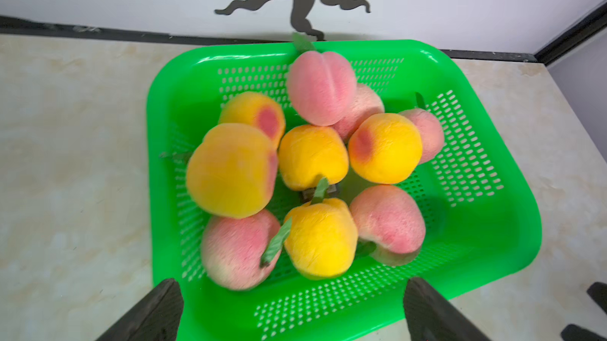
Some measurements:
1. Camera view: the yellow-orange peach at (232,169) left or right of the gripper?
Left.
2. How far forward of the tool tip is the yellow-orange peach at (232,169), along the tool axis? Roughly is fine.
About 10 cm.
